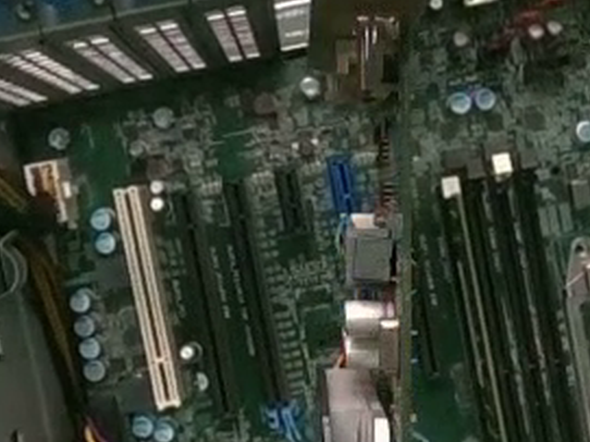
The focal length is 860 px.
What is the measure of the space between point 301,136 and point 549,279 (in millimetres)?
112

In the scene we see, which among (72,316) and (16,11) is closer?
(16,11)

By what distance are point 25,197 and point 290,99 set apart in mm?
112

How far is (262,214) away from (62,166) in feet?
0.257

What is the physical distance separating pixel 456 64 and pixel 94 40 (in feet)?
0.481

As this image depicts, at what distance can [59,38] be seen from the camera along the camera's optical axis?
0.788 ft

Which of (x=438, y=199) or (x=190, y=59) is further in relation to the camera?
(x=438, y=199)

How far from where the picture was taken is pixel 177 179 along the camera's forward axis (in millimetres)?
338

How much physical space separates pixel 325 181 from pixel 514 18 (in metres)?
0.097

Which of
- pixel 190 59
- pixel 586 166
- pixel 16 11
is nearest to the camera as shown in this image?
pixel 16 11

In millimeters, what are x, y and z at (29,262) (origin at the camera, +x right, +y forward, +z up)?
(-97, 316, -15)

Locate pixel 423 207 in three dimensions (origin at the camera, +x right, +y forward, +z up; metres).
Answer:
(0.050, 0.336, 0.005)

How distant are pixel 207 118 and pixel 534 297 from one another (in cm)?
14.5

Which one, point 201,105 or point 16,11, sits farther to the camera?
point 201,105

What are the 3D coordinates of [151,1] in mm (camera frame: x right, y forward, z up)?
(-38, 229, 58)

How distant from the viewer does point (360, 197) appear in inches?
13.16

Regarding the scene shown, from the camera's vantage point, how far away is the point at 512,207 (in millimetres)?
330

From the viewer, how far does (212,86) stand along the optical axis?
337mm

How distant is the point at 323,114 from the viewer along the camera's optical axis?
0.336 metres

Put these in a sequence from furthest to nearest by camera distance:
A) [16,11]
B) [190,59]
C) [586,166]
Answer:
[586,166], [190,59], [16,11]

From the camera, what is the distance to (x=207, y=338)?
1.098ft

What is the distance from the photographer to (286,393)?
33.6cm

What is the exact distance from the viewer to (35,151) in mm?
339
